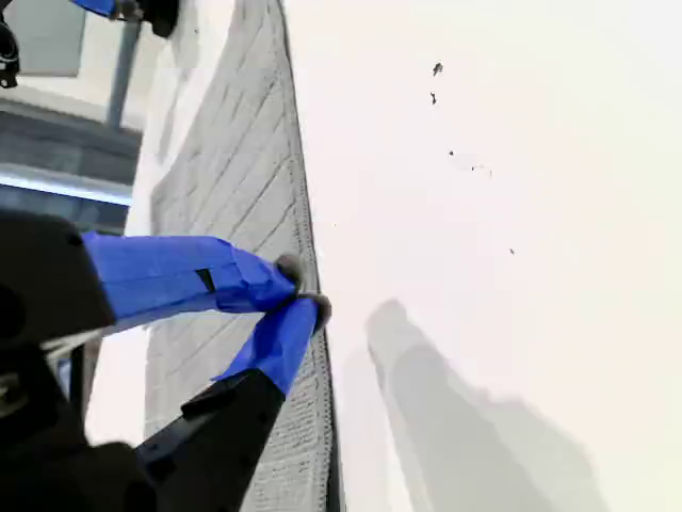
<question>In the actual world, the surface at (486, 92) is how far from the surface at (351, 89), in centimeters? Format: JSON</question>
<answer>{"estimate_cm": 7.3}</answer>
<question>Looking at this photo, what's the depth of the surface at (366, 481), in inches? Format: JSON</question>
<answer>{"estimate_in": 5.9}</answer>
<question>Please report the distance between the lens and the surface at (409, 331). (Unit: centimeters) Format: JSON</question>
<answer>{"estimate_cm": 14.8}</answer>
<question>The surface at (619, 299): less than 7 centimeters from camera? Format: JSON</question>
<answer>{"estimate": false}</answer>
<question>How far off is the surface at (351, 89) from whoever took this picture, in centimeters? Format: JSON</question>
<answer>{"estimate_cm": 19.3}</answer>
